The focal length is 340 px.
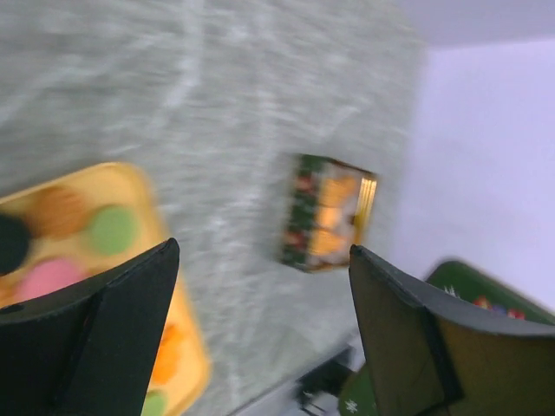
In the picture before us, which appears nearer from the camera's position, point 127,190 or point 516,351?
point 516,351

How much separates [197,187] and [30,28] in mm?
192

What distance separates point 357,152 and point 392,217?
28.7 centimetres

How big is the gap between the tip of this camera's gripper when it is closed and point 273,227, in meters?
0.34

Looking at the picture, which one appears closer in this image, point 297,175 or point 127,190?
point 127,190

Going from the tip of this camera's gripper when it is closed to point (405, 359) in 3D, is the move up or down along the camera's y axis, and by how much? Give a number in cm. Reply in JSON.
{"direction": "down", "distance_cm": 2.0}

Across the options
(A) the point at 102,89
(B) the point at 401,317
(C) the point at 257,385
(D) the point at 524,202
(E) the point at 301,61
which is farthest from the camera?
(D) the point at 524,202

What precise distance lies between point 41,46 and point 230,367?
426 millimetres

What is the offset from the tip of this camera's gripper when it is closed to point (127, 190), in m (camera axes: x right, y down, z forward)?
(-0.129, -0.036, 0.158)

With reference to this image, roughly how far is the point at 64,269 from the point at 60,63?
6.30 inches

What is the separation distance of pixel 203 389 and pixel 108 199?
289 mm

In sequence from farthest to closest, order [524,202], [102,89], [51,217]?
[524,202]
[102,89]
[51,217]

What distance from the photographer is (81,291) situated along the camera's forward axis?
0.292 feet

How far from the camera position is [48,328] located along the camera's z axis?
2.61 inches

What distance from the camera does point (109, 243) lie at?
299 mm

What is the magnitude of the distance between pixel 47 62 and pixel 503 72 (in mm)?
863

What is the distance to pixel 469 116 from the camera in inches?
31.17

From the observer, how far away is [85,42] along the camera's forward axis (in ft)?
0.86

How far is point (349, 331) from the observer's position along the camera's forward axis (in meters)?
0.79

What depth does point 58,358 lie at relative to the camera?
69mm

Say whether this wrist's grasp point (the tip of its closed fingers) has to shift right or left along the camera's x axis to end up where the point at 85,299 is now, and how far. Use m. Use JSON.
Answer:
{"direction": "left", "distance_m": 0.041}

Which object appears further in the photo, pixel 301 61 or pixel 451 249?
pixel 451 249

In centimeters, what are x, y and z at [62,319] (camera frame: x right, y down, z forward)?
(-4.5, 2.3, 7.0)

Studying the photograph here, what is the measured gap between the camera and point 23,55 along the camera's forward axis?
0.24m

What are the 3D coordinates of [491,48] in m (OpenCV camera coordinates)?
(0.488, -0.366, 0.761)

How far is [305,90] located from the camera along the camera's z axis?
1.606ft

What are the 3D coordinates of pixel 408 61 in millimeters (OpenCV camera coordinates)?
(297, -334, 755)
